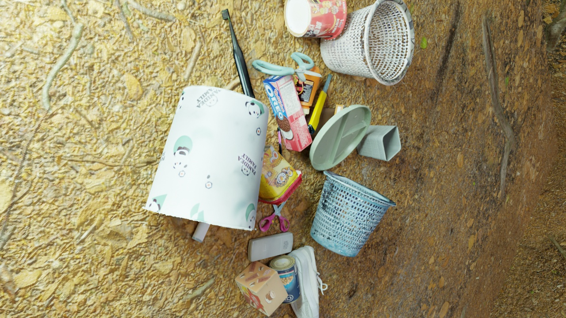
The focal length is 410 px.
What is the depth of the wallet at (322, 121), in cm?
116.3
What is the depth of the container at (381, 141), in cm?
129.5
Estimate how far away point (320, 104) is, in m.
1.119
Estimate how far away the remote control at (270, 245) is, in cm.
110.4
